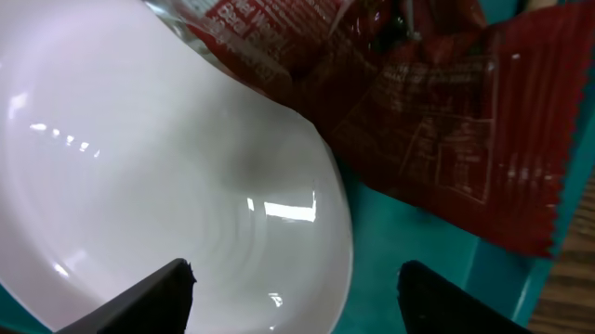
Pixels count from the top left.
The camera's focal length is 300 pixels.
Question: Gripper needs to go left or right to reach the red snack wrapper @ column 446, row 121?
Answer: Right

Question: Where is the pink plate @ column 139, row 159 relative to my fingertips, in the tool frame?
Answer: Left: 2.6 in, up: 0.8 in, forward: 1.7 in

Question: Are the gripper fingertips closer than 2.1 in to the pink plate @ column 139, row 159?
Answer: No

